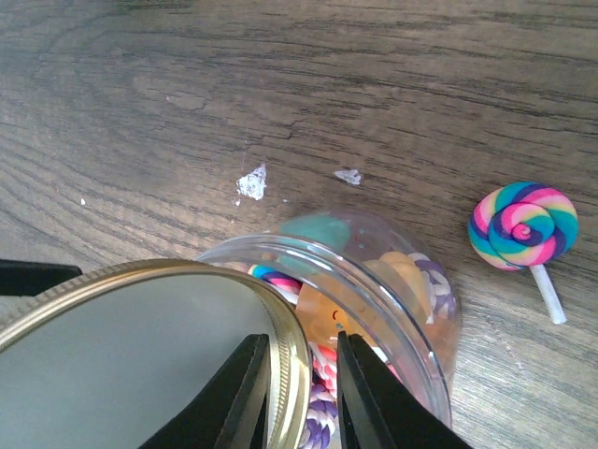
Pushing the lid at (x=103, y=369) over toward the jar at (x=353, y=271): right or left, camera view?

Right

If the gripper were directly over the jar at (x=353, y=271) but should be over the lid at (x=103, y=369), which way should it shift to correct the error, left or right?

Left

